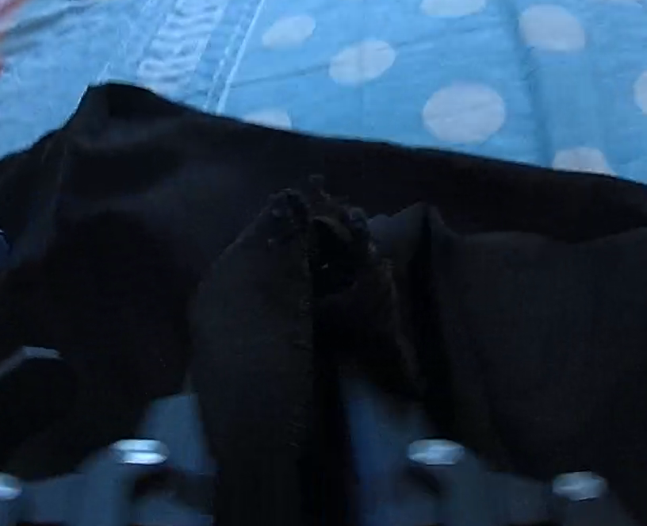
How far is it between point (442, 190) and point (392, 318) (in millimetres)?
66

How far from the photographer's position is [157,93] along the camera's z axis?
25.3cm

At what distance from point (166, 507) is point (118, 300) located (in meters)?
0.12

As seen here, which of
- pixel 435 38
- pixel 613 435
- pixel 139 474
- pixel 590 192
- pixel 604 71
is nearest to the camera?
pixel 139 474

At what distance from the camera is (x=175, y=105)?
22.4 centimetres

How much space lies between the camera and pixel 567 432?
10.3 centimetres

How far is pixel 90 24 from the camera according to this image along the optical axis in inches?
14.27

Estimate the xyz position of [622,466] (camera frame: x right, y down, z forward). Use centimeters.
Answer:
(7.4, 5.0, 9.6)

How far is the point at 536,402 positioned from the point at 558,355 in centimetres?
1.3

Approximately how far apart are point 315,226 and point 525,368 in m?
0.06

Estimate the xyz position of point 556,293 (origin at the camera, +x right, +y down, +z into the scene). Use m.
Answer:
(0.060, 0.009, 0.116)

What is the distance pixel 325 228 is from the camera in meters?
0.11

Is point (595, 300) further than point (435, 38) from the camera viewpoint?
No

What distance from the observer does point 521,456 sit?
0.11 meters

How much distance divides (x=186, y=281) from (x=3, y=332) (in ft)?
0.36

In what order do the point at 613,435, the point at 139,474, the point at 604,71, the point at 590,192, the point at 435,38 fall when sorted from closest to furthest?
the point at 139,474 < the point at 613,435 < the point at 590,192 < the point at 604,71 < the point at 435,38

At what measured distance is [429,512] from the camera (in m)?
0.07

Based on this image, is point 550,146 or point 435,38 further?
point 435,38

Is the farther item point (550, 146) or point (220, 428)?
point (550, 146)

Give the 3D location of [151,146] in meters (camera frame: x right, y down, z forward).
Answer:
(-0.076, -0.052, 0.203)

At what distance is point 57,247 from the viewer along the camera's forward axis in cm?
19.4

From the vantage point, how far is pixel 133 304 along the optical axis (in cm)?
17.4

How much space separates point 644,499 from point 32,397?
0.15 m
